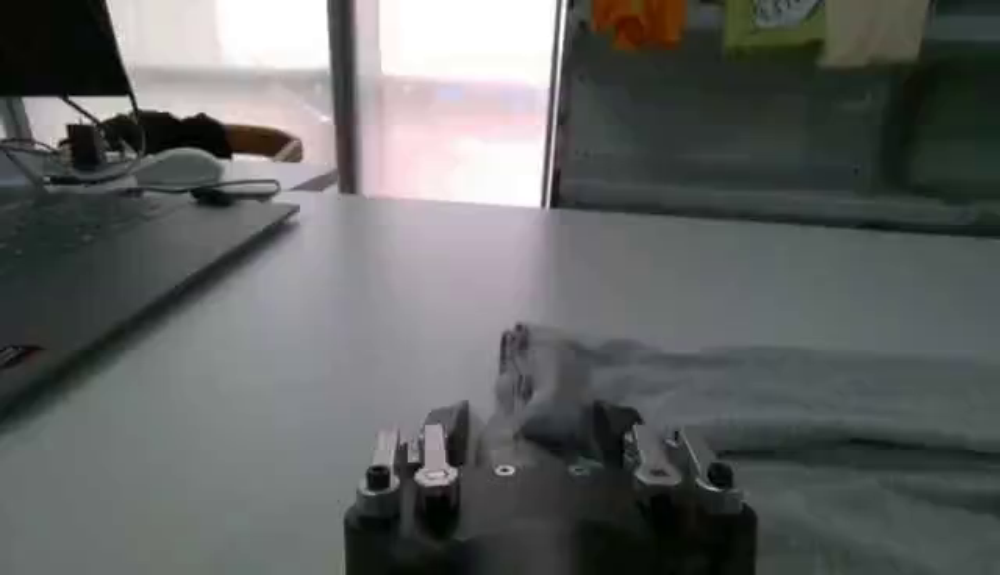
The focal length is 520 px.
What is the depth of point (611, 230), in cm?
55.0
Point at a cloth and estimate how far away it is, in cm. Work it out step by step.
Position in the image: (872, 27)
Endpoints: (825, 33), (922, 33)
Apparent span = 922 - 825 = 97 px
True span ≈ 18.6 cm
Distance from the camera = focal length * true span / apparent span = 520 * 18.6 / 97 = 99.7 cm
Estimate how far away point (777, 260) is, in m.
0.479
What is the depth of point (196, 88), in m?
1.764
